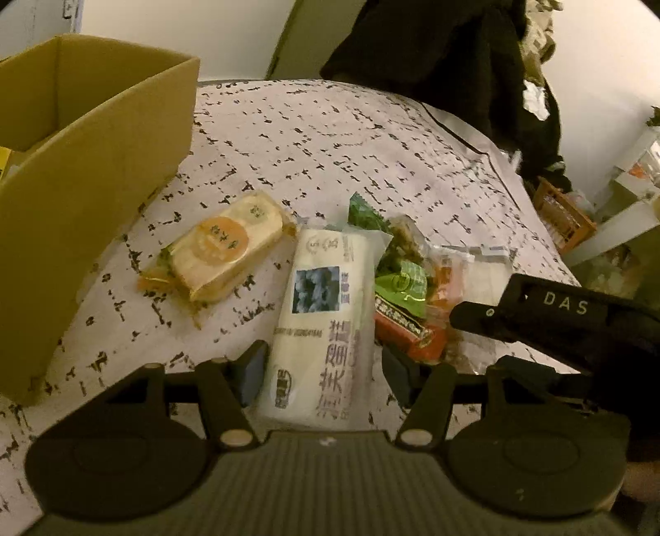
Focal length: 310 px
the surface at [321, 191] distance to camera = 10 in.
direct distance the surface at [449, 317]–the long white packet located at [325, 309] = 3 in.
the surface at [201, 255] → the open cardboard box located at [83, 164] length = 3 in.
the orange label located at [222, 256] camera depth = 6 in.
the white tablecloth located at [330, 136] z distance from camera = 12 in.
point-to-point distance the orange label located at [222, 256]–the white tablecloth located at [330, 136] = 8 in.
